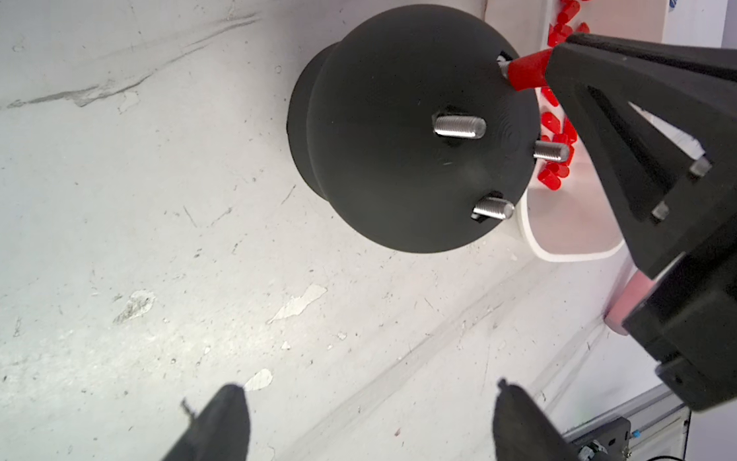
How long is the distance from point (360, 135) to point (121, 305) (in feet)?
0.468

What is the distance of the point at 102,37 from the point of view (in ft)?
0.635

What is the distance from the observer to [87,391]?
228 millimetres

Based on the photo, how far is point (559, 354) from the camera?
46.8cm

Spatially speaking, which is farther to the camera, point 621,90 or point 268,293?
point 268,293

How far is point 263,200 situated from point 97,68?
0.100m

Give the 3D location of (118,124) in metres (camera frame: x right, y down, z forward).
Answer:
(-0.116, -0.047, 0.206)

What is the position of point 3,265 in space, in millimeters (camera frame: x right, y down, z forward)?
(-154, 12, 197)

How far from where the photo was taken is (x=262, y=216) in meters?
0.256

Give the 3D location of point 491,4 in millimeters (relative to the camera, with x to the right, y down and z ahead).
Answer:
(91, -155, 305)

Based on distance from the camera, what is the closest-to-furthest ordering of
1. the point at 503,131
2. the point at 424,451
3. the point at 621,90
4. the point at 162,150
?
the point at 621,90
the point at 503,131
the point at 162,150
the point at 424,451

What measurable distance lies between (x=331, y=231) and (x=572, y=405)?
1.205ft

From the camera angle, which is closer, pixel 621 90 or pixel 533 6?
pixel 621 90

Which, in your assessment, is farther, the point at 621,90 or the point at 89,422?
the point at 89,422

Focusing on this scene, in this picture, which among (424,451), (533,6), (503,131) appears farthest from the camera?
(424,451)

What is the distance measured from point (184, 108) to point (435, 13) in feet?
0.428

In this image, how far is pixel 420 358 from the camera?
1.158ft

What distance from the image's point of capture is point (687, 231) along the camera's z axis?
0.130 m

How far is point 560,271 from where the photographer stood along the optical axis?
0.441 metres

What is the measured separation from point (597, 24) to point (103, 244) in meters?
0.417

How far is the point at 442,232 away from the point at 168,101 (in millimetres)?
145

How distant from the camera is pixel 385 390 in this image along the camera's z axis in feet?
1.115

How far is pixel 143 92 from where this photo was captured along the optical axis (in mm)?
208
